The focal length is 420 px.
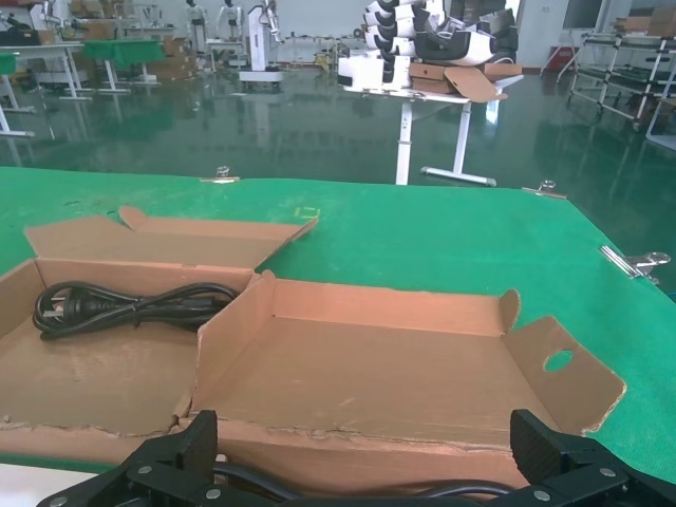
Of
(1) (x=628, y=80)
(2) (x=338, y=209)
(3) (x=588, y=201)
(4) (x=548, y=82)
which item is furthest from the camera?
(4) (x=548, y=82)

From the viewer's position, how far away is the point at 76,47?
14.065 feet

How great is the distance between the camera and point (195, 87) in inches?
201.57

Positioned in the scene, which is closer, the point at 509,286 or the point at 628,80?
the point at 509,286

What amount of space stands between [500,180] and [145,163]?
2.44 metres

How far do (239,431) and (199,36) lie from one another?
5818 mm

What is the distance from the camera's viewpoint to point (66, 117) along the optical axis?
12.923 feet

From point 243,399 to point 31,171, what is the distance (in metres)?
0.84

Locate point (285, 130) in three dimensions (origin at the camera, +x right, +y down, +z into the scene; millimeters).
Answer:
(-480, -1104, 3638)

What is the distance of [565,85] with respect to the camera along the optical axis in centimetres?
535.7

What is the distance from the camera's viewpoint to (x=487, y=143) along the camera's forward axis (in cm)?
338.0

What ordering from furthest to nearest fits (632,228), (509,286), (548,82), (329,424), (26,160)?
(548,82) > (26,160) > (632,228) > (509,286) > (329,424)

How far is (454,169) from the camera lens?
8.479 ft

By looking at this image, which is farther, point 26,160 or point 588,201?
point 26,160

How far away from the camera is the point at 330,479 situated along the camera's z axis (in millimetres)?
249

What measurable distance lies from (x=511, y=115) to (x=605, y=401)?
4.45m

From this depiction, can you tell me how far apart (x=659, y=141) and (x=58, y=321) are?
4.29m

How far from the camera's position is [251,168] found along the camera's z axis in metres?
2.85

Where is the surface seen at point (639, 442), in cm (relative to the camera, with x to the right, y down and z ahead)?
(21.7, 13.5, 29.7)

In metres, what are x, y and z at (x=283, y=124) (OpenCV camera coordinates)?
(-0.521, -1.213, 3.804)

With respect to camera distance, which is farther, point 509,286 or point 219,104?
point 219,104

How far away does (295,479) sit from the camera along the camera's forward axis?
25.2 cm

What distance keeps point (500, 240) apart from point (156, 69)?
17.976 ft
